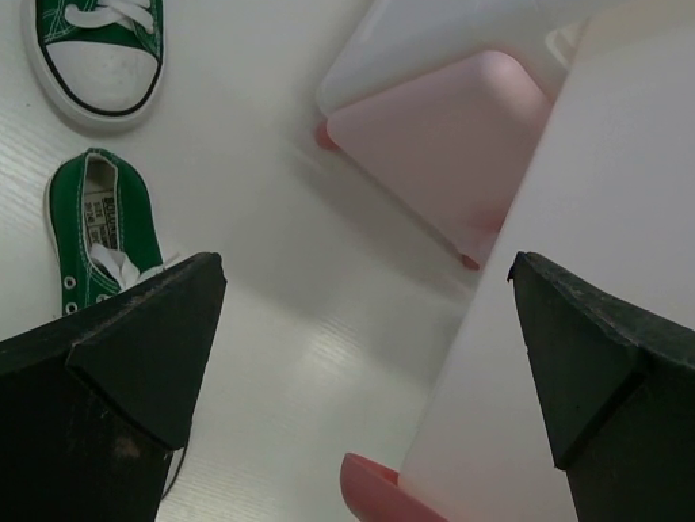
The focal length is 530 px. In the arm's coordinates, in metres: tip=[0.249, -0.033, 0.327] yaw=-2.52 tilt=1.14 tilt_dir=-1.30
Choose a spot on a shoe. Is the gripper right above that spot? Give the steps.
Shoe: pixel (91, 12)
Going straight down, the gripper lands at: (129, 271)
Offset right in the picture: about -0.046 m
Offset up in the picture: about 0.172 m
Picture right, in the arm's axes = (cos(yaw), sin(yaw)) = (cos(-2.52), sin(-2.52)) = (-0.813, -0.582)
Picture up, in the arm's axes = (-sin(yaw), cos(yaw)) = (0.582, -0.813)
Move = offset right * picture right + offset up * picture up = -0.046 * (-0.813, -0.582) + 0.172 * (0.582, -0.813) = (0.138, -0.113) m
Goal = tip + move = (0.249, -0.033) + (0.138, -0.113) = (0.387, -0.146) m
Distance to move = sqrt(0.138^2 + (-0.113)^2) = 0.178 m
Lined up (within 0.02 m)? 0.178 >= 0.02, so no
